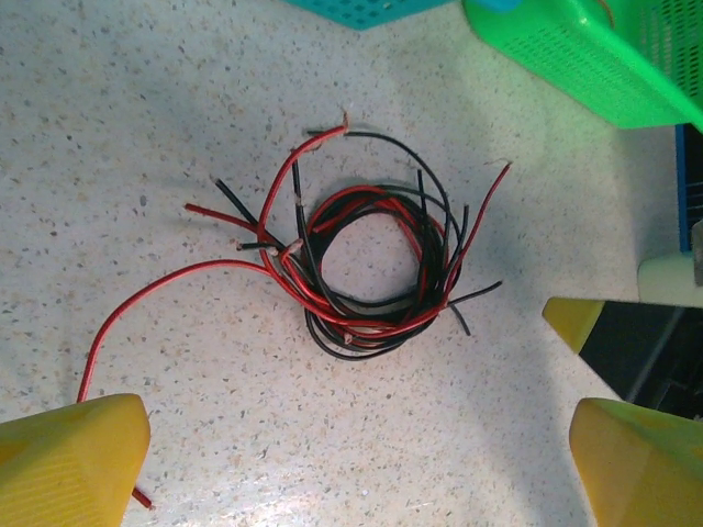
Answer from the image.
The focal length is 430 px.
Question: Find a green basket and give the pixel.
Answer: (571, 56)

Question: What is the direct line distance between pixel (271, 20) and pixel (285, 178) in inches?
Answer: 3.9

